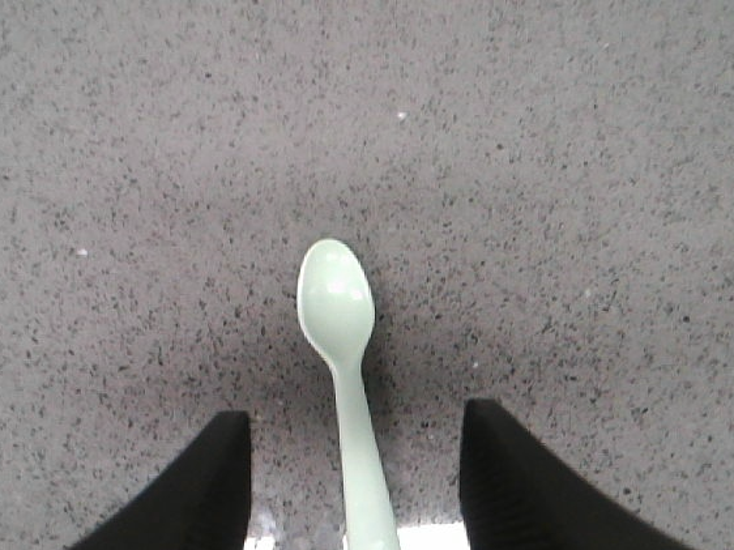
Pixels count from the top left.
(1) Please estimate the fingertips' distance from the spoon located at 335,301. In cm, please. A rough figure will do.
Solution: roughly 16 centimetres
